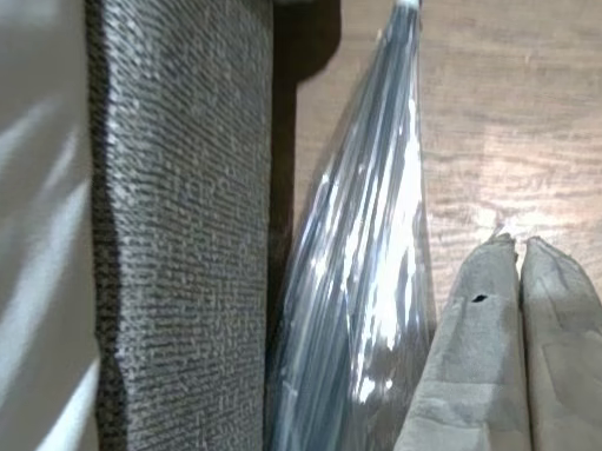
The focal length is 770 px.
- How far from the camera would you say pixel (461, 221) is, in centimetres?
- 57.5 cm
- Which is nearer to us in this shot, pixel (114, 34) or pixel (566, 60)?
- pixel (114, 34)
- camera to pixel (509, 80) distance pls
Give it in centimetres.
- 57.7 cm
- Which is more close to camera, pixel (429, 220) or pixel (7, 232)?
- pixel (7, 232)
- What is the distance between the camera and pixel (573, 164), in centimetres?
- 56.2 cm
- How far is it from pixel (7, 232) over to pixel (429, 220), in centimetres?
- 39.5 cm
